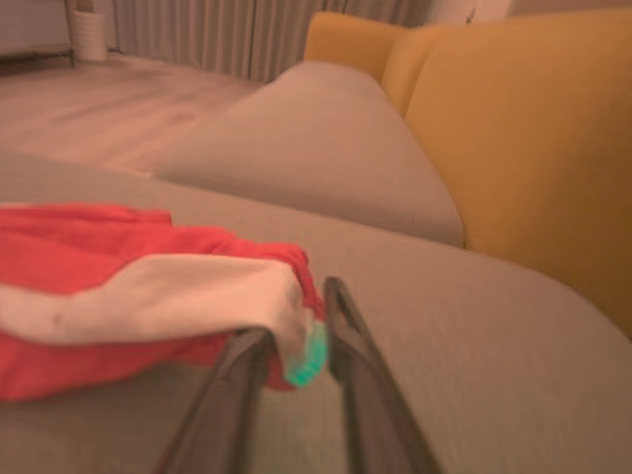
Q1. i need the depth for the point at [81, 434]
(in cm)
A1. 13.3 centimetres.

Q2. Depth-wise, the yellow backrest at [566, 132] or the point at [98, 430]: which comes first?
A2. The point at [98, 430].

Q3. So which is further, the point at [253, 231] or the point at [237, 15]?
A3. The point at [237, 15].

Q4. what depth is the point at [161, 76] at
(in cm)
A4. 274.0 centimetres.

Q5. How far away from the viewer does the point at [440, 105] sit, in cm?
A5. 98.6 centimetres.

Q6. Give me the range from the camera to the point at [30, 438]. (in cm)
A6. 12.6 centimetres.

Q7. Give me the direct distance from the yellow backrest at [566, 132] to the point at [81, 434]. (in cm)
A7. 57.8 centimetres.

